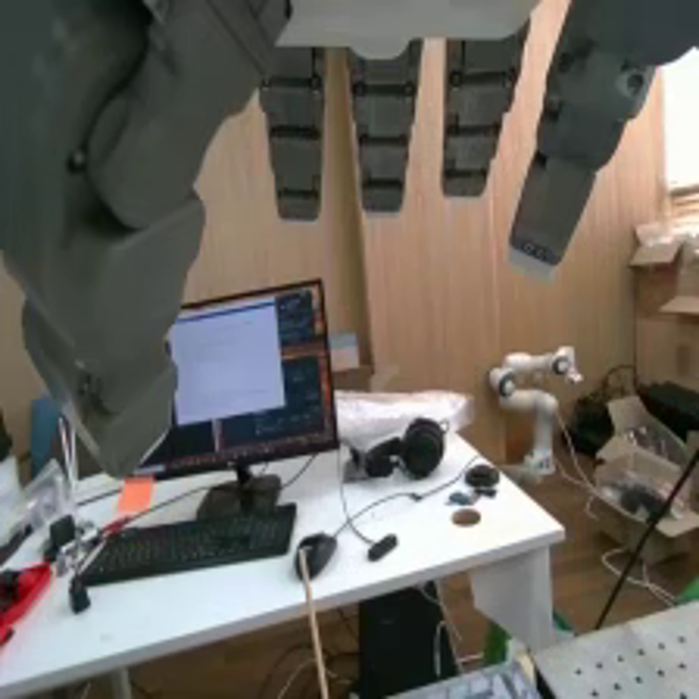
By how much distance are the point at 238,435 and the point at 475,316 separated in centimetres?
194.7

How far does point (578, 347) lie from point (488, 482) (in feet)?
7.330

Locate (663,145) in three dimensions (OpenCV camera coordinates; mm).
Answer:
(2041, -1011, 2800)

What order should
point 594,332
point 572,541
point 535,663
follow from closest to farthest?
point 535,663 → point 572,541 → point 594,332

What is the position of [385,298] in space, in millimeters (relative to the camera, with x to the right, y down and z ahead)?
(185, -223, 2538)

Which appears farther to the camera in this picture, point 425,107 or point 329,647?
point 425,107

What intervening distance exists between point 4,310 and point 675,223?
4102mm

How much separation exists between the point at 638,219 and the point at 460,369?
56.95 inches

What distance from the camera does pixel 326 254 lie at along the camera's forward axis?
264.3 centimetres

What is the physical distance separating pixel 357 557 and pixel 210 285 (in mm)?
2033

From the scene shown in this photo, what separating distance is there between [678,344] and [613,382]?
415 millimetres

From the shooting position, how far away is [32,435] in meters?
2.315

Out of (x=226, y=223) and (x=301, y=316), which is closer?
(x=301, y=316)

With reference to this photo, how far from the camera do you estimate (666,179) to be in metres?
2.845

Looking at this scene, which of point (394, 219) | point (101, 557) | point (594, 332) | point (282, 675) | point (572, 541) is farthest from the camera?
point (594, 332)

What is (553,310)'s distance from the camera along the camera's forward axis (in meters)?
2.777

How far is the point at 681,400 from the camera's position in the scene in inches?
84.80

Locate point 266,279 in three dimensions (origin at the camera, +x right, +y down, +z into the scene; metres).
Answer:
(-0.529, -0.314, 2.597)

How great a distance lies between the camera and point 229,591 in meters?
0.765

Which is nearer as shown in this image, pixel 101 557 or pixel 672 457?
pixel 101 557

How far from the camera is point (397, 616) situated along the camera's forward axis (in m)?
1.063

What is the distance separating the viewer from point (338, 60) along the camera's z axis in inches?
100.81

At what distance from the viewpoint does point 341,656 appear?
1595mm
